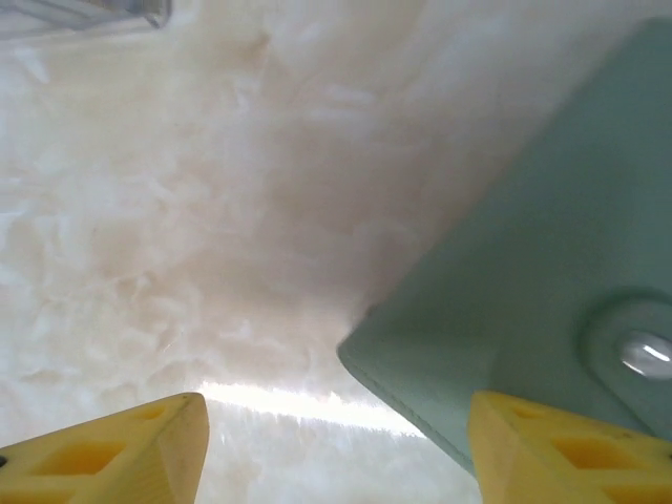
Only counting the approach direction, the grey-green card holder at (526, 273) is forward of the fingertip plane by 0.024 meters.
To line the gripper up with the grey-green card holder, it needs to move 0.048 meters to the right.
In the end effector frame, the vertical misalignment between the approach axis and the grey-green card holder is 0.023 meters up.
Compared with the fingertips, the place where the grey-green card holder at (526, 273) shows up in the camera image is higher.
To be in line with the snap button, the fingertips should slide 0.072 meters to the right.
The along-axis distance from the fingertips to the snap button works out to 0.008 meters.
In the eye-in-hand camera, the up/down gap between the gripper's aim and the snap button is 0.010 meters up.
